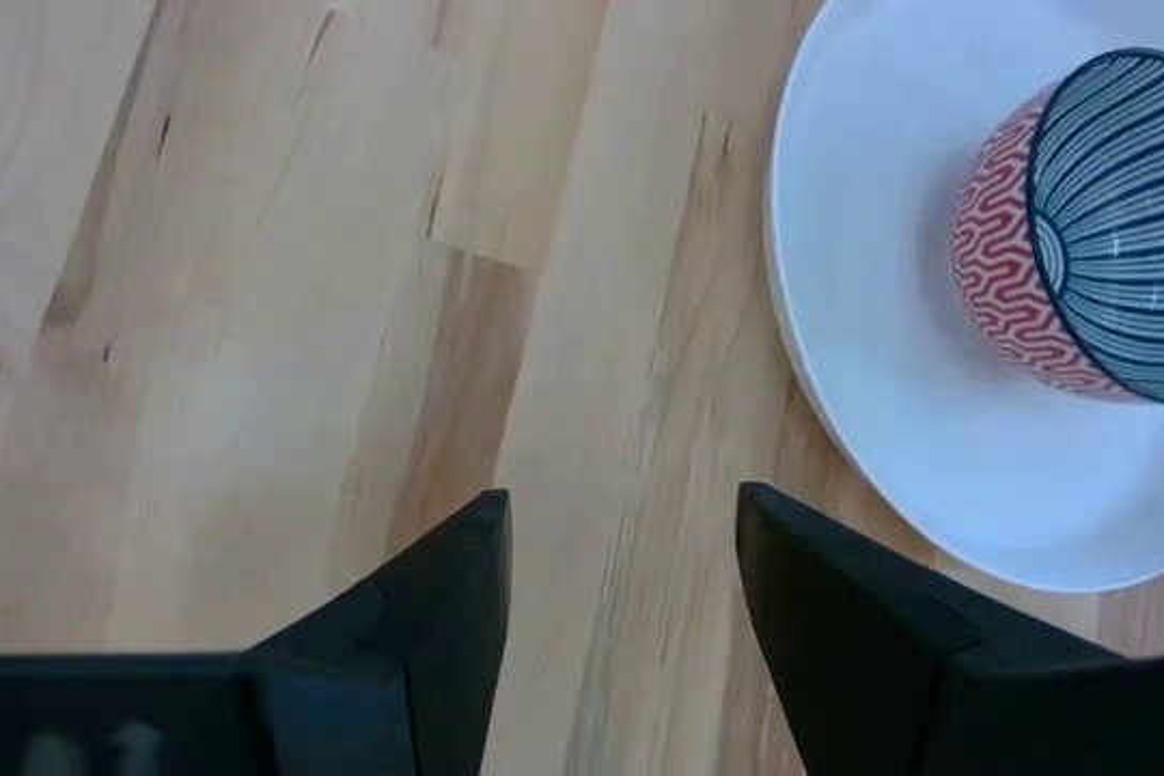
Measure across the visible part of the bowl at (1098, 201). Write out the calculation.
Physical size ≈ 11.5 cm
Edges: (1096, 59), (1096, 397)
Size in pixels = 397 − 59 = 338 px
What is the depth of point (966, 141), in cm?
28.7
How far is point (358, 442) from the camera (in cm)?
20.9
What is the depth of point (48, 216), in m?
0.190
